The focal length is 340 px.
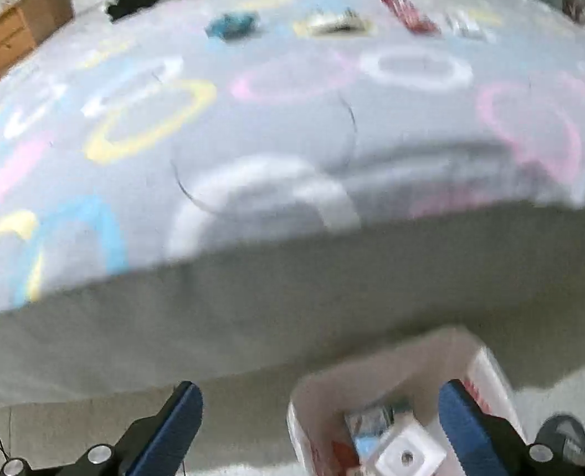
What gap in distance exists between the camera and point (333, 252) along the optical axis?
0.20 m

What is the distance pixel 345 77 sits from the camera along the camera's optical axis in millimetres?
233

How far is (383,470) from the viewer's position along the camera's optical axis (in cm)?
38.5

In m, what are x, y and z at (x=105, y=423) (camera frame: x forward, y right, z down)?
(0.508, -0.369, 0.333)

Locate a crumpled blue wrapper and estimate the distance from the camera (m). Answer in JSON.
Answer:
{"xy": [231, 25], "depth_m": 0.326}

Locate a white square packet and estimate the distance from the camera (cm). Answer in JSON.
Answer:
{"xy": [410, 461], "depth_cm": 38.3}

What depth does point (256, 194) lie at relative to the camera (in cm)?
17.2

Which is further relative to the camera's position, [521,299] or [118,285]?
[521,299]

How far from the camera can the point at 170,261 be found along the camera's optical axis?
0.17m

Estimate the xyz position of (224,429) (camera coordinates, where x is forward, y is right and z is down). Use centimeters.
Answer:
(49.3, -11.9, 31.3)

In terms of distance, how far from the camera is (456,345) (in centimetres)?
33.8

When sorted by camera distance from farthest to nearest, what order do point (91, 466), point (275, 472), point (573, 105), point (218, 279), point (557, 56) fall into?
point (275, 472), point (557, 56), point (573, 105), point (218, 279), point (91, 466)

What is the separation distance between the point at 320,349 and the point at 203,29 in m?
0.44

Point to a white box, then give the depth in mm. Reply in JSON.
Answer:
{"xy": [465, 25], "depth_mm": 342}

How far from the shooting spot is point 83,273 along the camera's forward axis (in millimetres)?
171

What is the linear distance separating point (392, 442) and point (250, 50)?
523 millimetres

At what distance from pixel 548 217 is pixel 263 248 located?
20.1 cm

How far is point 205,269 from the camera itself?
18.4 centimetres

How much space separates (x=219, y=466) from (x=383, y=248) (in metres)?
0.47

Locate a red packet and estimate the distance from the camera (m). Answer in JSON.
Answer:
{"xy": [407, 14], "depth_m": 0.343}

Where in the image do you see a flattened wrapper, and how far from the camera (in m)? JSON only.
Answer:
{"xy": [335, 24], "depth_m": 0.320}

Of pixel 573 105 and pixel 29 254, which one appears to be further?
pixel 573 105
